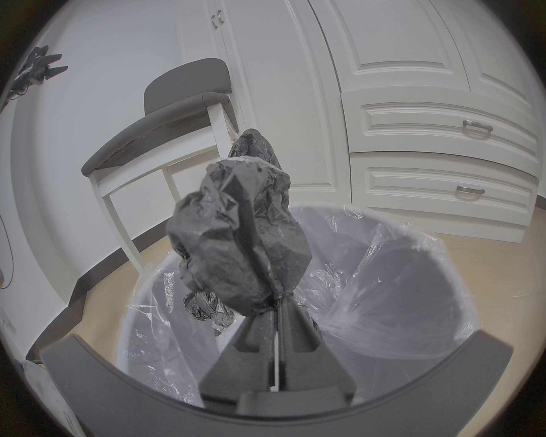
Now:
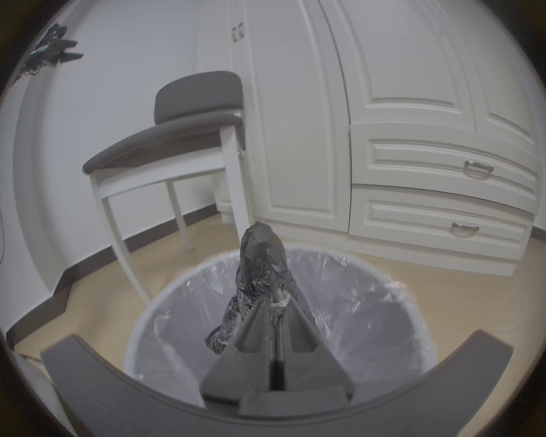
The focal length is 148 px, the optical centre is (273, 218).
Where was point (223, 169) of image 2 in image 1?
[215, 147]
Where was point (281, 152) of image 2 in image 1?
[275, 130]
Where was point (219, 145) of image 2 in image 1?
[209, 124]
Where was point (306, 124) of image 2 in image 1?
[296, 99]
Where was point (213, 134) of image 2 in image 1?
[203, 115]
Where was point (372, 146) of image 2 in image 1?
[365, 112]
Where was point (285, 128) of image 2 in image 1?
[276, 105]
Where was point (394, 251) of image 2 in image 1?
[400, 218]
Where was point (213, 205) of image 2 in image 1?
hidden
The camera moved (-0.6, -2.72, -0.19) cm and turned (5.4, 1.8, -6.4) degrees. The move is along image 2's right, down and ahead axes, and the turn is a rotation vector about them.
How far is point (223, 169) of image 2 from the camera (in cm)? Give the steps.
Same point in image 1: (215, 147)
Lens distortion: too large to triangulate
Depth by eye ≈ 25.2 cm
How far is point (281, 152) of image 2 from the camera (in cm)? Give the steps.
Same point in image 1: (275, 130)
Lens distortion: too large to triangulate
Depth by eye ≈ 54.1 cm
